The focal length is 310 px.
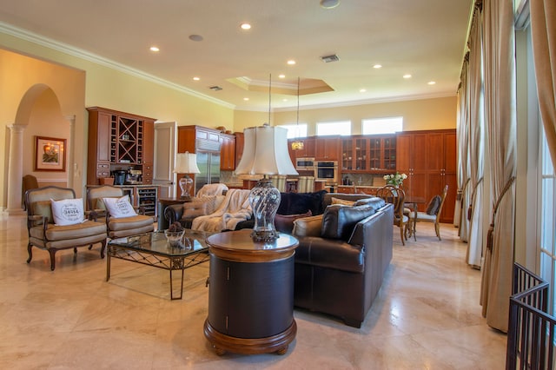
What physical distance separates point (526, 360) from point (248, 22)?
15.1ft

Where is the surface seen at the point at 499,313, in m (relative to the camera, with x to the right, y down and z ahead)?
(1.58, 0.91, 2.21)

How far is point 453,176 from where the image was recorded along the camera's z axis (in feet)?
24.4

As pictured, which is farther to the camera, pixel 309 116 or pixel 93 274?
pixel 309 116

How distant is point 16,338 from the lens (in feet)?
6.68

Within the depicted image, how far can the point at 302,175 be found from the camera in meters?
9.13

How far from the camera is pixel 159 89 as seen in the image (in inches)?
291

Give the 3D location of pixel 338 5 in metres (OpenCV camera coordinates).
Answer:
(0.76, -2.26, 3.90)

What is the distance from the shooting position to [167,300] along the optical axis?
2717 mm

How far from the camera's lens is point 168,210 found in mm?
4508

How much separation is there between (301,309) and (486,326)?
1395mm

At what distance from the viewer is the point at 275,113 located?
10.1m

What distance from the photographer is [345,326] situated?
7.60 feet

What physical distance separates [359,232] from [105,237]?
10.8 ft

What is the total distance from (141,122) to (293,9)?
428 cm

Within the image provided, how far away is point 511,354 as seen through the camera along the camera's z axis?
4.28 feet

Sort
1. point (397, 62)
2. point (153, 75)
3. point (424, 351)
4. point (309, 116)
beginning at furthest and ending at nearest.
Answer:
point (309, 116) → point (153, 75) → point (397, 62) → point (424, 351)

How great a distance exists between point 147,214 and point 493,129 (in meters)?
6.31

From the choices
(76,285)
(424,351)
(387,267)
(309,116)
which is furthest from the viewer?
(309,116)

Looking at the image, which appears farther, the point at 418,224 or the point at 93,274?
the point at 418,224

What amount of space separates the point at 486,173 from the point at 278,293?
9.14ft

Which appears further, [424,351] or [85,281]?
[85,281]

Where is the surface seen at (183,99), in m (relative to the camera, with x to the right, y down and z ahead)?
(-2.46, -2.23, 8.09)
